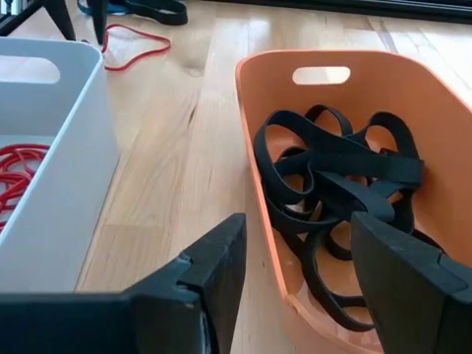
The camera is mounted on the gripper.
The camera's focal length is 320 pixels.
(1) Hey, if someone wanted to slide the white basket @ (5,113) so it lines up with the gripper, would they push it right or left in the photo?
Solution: right
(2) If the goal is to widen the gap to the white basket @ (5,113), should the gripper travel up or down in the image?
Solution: down
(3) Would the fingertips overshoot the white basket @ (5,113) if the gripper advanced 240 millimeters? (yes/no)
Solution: yes
